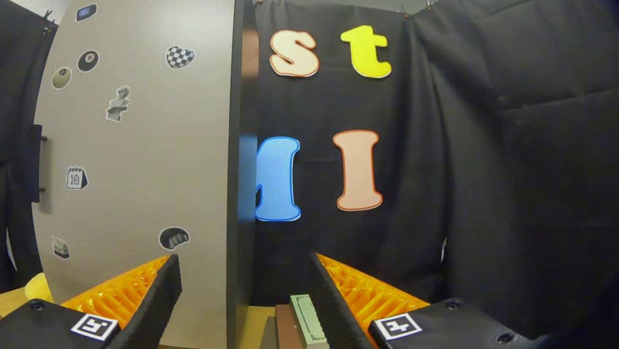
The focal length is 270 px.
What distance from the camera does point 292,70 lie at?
881mm

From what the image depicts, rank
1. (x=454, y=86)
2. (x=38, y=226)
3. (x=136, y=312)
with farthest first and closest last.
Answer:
(x=454, y=86) → (x=38, y=226) → (x=136, y=312)

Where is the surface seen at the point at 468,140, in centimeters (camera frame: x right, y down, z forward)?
(53.5, -10.4, 76.3)

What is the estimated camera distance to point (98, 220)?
337 millimetres

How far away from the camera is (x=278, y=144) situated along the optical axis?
2.757ft

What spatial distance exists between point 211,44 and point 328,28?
0.74m

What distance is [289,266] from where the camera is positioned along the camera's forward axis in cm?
86.4

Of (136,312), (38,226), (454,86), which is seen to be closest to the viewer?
(136,312)

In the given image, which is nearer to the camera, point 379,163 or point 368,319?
point 368,319

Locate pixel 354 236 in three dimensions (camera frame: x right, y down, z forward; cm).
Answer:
(16.5, 24.4, 90.5)

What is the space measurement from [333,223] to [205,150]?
62.0 centimetres

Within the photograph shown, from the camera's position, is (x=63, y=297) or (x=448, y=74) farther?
(x=448, y=74)

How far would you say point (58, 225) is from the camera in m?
0.32

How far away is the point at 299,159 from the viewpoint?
869mm

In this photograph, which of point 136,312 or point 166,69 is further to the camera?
point 166,69

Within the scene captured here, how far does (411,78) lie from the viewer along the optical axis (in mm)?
934

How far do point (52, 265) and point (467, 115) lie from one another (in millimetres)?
1206

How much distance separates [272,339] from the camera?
48.5 cm

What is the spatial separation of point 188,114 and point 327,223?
64.9 cm

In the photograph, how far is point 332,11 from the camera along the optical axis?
0.94 meters

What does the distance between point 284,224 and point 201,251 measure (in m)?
0.49

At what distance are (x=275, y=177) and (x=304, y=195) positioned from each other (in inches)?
4.80

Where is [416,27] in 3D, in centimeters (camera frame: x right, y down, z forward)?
(51.9, -69.4, 94.1)
